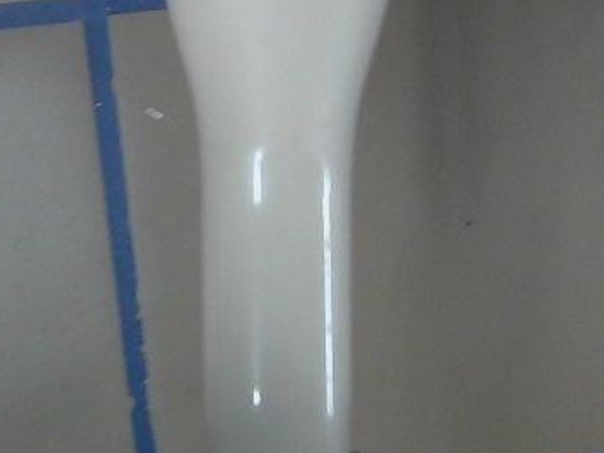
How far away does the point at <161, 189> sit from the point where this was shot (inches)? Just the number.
13.4
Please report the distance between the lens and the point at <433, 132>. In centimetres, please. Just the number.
35.2
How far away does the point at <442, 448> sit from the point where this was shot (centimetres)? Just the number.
40.0
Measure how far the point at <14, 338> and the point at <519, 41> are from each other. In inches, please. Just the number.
9.9
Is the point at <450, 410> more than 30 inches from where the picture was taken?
no
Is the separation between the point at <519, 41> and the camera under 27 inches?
yes
